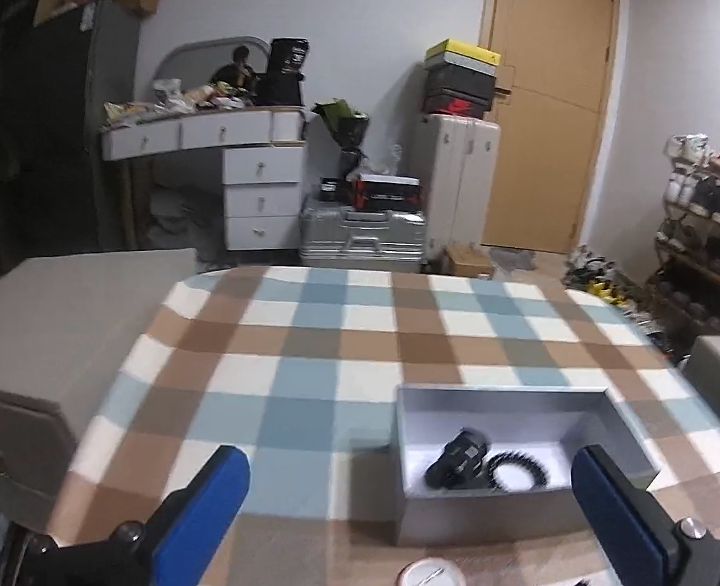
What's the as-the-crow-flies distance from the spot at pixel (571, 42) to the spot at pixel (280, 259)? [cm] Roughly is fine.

213 cm.

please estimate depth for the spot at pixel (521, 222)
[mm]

2221 mm.

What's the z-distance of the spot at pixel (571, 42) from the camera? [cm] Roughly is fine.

169 cm.

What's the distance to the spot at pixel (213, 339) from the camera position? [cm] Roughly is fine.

41 cm.

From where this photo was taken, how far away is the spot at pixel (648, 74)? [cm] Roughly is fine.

150 cm.

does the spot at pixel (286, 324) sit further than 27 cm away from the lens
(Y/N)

Y.

